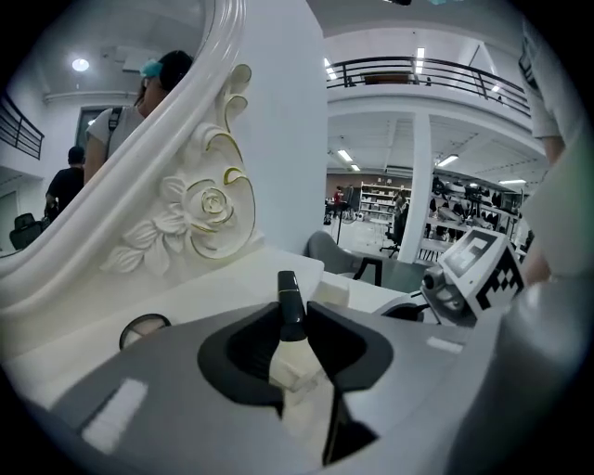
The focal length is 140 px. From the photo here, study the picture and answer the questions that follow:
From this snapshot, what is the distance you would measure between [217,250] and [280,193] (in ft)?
0.740

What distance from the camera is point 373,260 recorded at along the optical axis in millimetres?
747

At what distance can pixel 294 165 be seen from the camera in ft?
1.276

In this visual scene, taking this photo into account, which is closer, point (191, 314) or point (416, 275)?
point (191, 314)

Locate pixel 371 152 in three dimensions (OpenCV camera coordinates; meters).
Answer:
(2.182, -2.354, 3.335)

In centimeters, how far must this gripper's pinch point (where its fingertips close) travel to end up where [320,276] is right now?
9.7

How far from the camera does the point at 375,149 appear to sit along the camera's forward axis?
3.242 meters

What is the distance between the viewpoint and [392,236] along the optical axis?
2.737 metres

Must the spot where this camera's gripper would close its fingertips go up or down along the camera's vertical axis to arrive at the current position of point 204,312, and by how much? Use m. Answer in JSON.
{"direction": "down", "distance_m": 0.026}

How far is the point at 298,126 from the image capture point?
1.204 feet

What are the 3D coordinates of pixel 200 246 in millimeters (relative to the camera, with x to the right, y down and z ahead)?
(-124, 14, 164)

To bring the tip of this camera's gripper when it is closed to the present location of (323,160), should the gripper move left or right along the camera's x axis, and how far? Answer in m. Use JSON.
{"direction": "right", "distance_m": 0.120}

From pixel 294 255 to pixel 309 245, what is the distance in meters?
0.301

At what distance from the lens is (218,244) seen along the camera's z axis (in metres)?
0.192

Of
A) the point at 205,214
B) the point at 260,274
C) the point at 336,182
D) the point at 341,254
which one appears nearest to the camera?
the point at 205,214

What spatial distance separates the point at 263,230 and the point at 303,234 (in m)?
0.217

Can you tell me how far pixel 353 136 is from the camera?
2.888 metres

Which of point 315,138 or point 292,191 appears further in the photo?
point 315,138

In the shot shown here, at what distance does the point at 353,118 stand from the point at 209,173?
3.162 meters

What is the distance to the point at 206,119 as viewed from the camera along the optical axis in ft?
0.419

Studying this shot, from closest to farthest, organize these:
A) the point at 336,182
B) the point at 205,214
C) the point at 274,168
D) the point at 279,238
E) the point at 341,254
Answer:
the point at 205,214 < the point at 274,168 < the point at 279,238 < the point at 341,254 < the point at 336,182

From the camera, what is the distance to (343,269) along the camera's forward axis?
725mm

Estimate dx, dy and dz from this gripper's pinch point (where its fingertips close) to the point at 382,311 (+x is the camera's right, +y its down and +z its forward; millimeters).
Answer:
(109, 47, 44)

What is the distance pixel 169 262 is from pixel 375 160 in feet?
15.248

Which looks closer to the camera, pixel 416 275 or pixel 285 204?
pixel 285 204

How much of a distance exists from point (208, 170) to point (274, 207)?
195mm

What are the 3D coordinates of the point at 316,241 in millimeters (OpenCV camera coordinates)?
(92, 26, 574)
